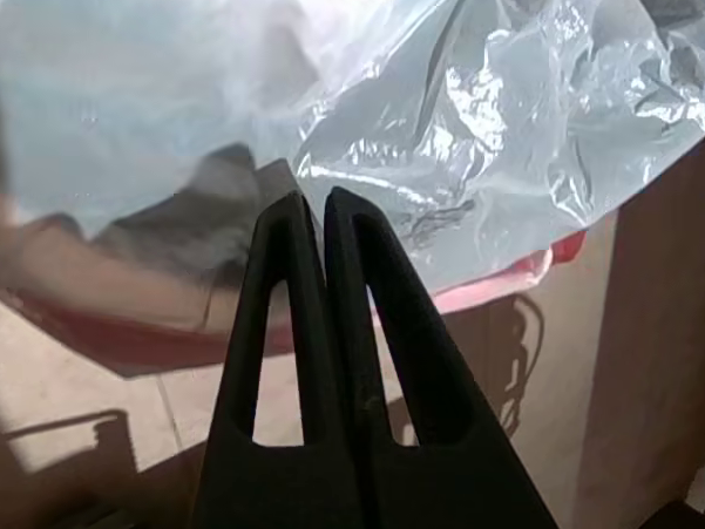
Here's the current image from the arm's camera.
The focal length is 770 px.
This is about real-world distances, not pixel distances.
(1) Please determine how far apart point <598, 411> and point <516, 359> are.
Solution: approx 0.226 meters
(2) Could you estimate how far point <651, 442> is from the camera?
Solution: 1.094 meters or so.
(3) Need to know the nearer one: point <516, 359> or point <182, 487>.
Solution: That's point <182, 487>.
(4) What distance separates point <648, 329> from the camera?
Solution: 0.927 meters from the camera.
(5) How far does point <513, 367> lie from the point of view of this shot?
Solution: Approximately 0.770 meters.
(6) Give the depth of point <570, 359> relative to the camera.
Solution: Depth: 0.839 meters.
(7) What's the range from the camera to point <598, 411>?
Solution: 0.939 meters, roughly.
